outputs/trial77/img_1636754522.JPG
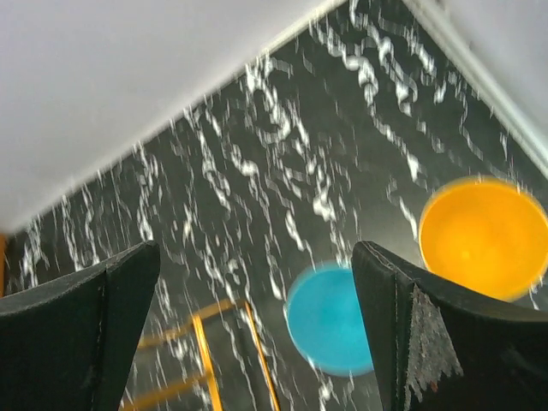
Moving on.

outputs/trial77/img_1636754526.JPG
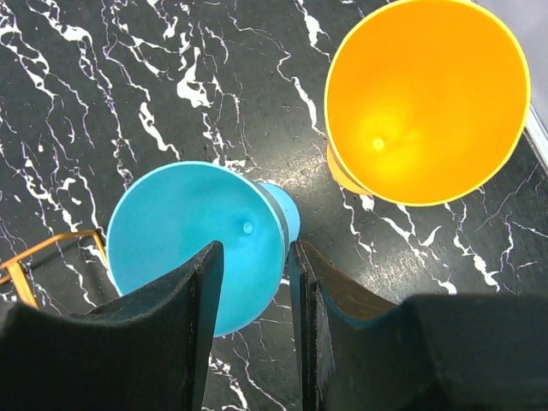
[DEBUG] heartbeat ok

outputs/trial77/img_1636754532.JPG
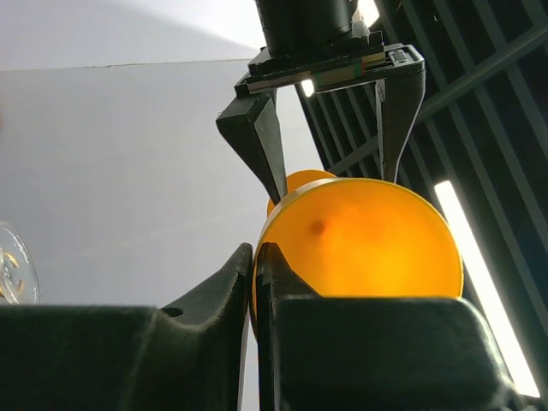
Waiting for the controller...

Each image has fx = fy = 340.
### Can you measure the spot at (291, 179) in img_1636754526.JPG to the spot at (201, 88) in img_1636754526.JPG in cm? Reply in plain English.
Close to 12.4 cm.

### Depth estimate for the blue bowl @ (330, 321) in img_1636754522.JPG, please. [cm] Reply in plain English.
31.4 cm from the camera.

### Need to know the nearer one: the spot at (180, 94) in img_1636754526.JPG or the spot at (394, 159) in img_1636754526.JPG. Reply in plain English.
Going with the spot at (394, 159) in img_1636754526.JPG.

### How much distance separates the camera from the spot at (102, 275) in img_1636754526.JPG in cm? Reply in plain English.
It's about 34.1 cm away.

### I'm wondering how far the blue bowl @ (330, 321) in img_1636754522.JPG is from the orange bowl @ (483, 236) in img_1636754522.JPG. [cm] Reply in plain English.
roughly 16.3 cm

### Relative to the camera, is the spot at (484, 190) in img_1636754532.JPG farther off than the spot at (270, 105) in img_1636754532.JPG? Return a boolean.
True

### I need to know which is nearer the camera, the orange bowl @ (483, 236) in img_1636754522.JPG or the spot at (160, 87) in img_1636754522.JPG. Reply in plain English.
The orange bowl @ (483, 236) in img_1636754522.JPG is closer to the camera.

